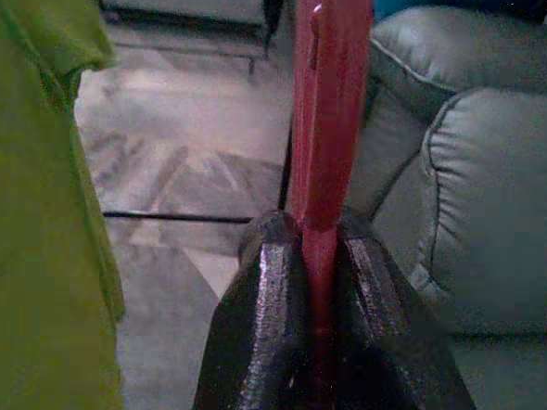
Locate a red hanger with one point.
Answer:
[329,100]

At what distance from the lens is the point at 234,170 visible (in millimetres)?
1010

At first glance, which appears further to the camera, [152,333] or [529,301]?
[152,333]

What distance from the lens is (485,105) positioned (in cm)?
36.4

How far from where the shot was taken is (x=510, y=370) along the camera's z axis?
0.36 m

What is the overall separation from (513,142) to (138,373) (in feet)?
2.28

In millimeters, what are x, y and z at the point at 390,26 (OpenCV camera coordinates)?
(158, -241, 501)

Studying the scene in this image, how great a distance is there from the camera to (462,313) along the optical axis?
360 millimetres

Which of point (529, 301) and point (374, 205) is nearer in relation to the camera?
point (529, 301)

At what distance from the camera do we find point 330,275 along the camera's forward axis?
0.236 ft

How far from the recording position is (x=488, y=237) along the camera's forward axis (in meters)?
0.33

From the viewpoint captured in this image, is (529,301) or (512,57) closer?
(529,301)

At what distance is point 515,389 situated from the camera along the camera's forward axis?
0.36 meters

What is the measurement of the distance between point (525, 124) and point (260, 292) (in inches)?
14.77

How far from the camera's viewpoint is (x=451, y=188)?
35.2 centimetres

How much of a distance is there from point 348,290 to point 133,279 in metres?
0.82

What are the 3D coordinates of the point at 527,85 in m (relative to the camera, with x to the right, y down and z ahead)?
(0.279, -0.131, 0.407)

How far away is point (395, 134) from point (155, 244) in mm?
590
